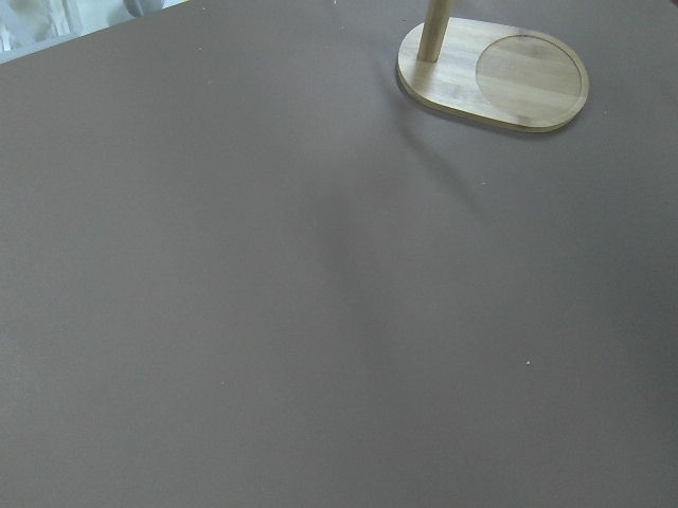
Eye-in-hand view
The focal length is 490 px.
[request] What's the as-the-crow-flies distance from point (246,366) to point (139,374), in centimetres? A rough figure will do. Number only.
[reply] 10
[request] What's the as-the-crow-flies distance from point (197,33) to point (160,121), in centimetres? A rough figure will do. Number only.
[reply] 13
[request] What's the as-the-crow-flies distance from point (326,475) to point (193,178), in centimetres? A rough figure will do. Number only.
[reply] 32
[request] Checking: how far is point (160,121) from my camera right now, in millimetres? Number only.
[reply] 541
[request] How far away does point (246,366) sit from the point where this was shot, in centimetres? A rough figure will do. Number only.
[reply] 45
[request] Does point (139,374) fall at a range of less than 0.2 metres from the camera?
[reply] Nope
